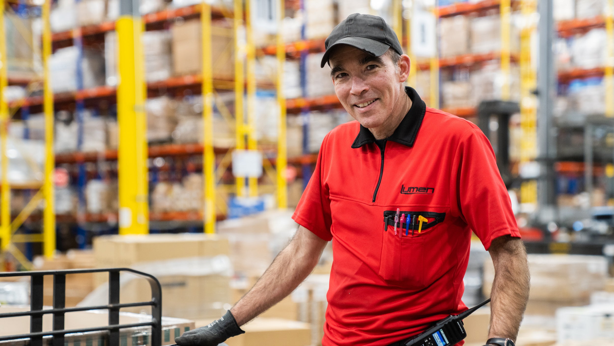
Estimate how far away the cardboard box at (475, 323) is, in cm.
350.8
